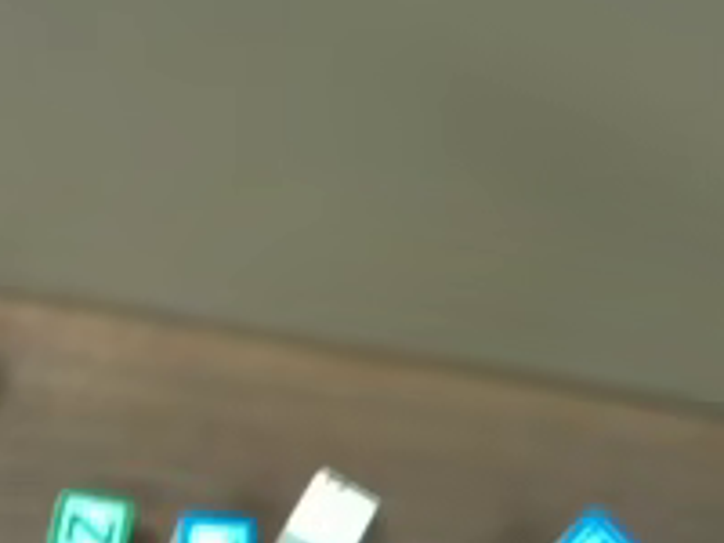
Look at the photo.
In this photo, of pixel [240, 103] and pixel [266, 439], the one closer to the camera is pixel [240, 103].
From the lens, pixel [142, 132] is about nineteen inches away.
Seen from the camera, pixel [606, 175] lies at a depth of nineteen inches.
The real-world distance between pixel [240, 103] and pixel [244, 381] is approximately six inches.
